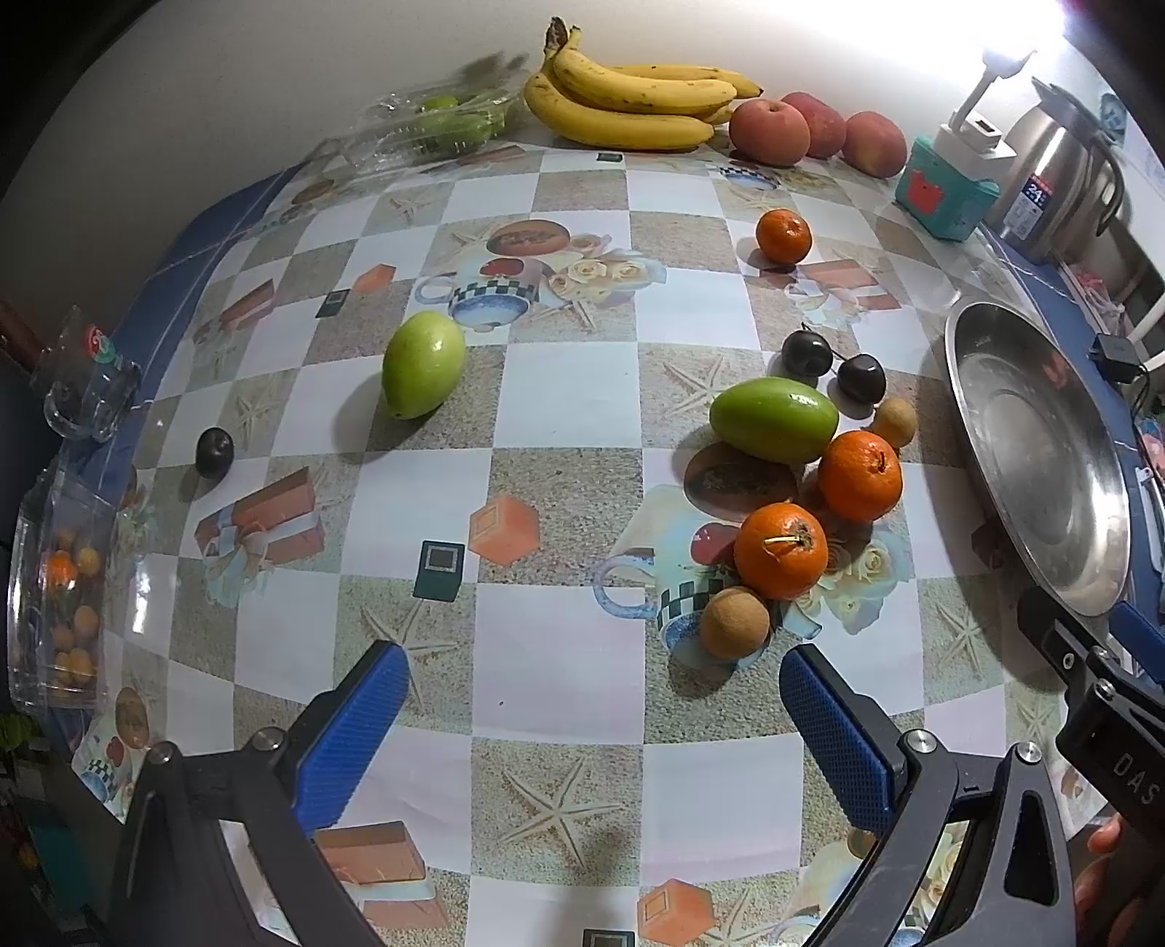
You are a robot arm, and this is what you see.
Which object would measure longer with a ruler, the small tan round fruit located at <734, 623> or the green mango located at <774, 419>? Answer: The green mango.
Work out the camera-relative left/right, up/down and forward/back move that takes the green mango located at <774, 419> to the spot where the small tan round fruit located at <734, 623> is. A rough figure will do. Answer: 2 centimetres left / 8 centimetres down / 2 centimetres back.
